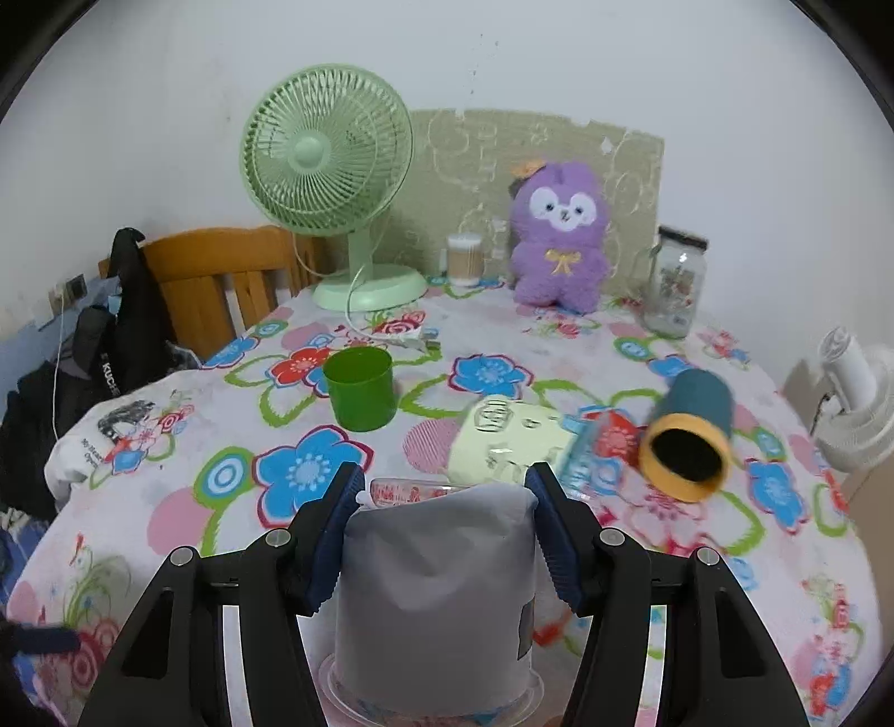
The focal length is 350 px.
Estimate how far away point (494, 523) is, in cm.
9.1
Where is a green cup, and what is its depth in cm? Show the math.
Location: (349, 397)
Edge pixels: (329, 397), (393, 381)
Span in pixels = √((393 − 329)² + (397 − 381)²) = 66 px
Physical span ≈ 4.7 cm
Depth = focal length × physical span / span in pixels = 350 × 4.7 / 66 = 24.9 cm
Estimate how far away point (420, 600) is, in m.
0.082
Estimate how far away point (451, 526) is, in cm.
9.0
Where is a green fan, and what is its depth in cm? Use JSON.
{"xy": [327, 142], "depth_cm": 28.3}
